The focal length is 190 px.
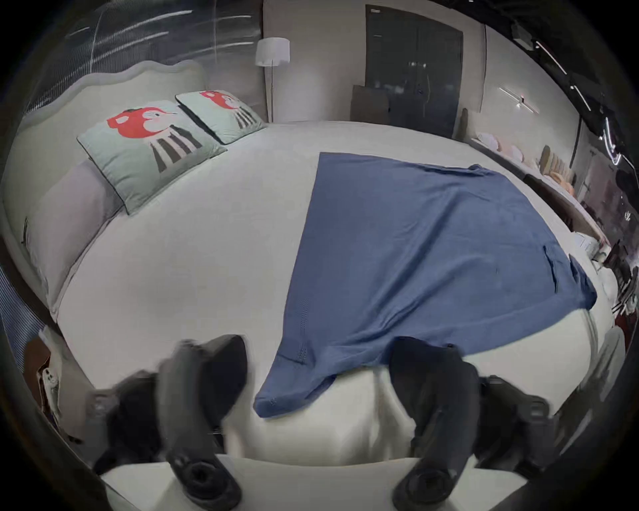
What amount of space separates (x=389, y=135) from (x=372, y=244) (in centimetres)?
76.8

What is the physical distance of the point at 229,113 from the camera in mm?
664

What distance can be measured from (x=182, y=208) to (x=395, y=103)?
2.925 metres

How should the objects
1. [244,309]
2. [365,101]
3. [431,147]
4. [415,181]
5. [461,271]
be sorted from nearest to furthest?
[244,309]
[461,271]
[415,181]
[431,147]
[365,101]

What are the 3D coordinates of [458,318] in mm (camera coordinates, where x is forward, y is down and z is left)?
(149, 64, -138)

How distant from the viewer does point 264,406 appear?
0.104m

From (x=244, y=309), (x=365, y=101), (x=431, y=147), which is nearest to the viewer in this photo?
(x=244, y=309)

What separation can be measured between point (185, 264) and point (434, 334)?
11.21 inches

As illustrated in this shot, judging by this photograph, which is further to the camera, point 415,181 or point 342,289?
point 415,181

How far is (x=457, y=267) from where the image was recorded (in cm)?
18.8

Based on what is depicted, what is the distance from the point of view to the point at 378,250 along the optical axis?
0.668 feet

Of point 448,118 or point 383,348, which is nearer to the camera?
point 383,348

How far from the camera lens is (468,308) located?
156 millimetres

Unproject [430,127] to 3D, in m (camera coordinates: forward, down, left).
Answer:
(2.096, -1.918, -1.664)

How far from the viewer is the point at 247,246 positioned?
0.217 m

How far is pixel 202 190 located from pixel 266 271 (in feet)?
0.940

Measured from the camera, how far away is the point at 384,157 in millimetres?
428

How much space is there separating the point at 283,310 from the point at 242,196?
23.2 centimetres

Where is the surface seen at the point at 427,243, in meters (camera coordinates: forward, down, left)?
(0.214, -0.014, -0.135)

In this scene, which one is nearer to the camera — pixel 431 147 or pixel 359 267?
pixel 359 267

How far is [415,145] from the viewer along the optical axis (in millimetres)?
603

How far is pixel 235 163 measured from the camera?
44.4 cm

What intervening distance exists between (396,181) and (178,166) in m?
0.547
